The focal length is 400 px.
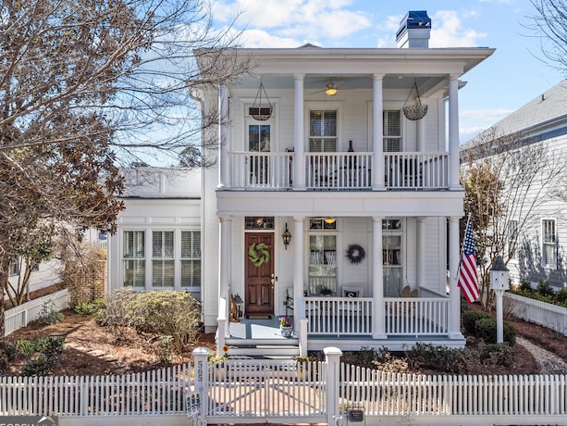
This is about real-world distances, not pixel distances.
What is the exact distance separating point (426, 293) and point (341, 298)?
10.1ft

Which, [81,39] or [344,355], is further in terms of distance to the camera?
[344,355]

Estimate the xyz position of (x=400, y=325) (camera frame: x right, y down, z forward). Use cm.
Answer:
(307, 293, 1047)

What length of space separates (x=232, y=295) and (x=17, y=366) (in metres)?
5.03

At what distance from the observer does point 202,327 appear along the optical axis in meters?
12.0

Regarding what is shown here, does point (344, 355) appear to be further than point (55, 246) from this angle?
No

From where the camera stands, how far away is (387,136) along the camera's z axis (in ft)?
38.1

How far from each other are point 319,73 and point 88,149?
5.53 meters

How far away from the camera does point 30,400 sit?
6742mm

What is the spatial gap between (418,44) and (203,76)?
7.02m

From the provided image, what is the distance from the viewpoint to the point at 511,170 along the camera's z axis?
663 inches

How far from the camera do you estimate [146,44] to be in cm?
714

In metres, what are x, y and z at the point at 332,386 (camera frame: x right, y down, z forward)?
(0.84, 2.96, 6.85)

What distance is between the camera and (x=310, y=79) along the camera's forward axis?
35.0 ft

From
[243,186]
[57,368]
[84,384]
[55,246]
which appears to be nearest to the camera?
[84,384]

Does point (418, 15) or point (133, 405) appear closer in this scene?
point (133, 405)

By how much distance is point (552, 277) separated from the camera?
613 inches

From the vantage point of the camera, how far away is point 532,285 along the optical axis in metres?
16.7

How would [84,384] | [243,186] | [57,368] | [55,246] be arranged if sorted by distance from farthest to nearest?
1. [55,246]
2. [243,186]
3. [57,368]
4. [84,384]

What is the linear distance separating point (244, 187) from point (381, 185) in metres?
3.40

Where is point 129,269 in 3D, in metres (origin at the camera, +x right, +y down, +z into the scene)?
(-4.90, 1.82, 12.91)

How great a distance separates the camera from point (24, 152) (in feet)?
25.3

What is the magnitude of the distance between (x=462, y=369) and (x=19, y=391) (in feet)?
26.9
